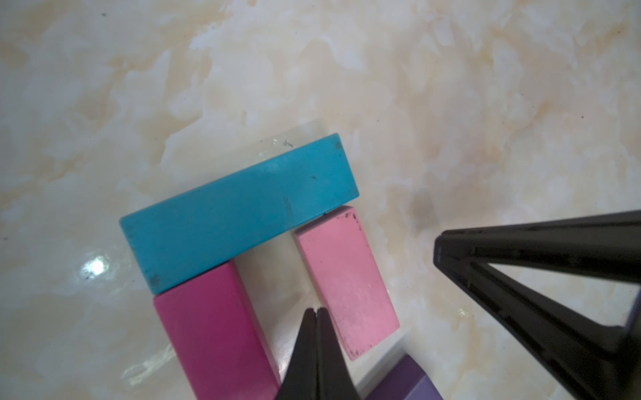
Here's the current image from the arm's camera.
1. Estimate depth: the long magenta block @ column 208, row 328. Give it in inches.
The depth is 3 inches.
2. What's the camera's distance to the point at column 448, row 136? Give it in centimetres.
About 13 centimetres.
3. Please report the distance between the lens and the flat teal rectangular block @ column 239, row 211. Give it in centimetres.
It's 9 centimetres away.
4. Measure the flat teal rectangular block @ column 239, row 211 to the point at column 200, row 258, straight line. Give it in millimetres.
About 22 millimetres apart.
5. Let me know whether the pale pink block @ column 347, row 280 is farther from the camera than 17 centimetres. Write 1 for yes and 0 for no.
0
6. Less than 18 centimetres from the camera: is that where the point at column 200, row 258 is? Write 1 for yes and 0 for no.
1
